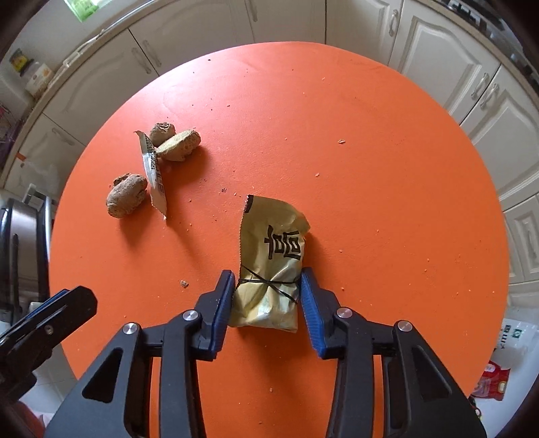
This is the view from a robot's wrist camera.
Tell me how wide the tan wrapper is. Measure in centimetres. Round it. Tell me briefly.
Around 3 centimeters, I'd say.

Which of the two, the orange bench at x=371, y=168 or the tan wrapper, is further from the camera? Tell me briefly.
It's the orange bench.

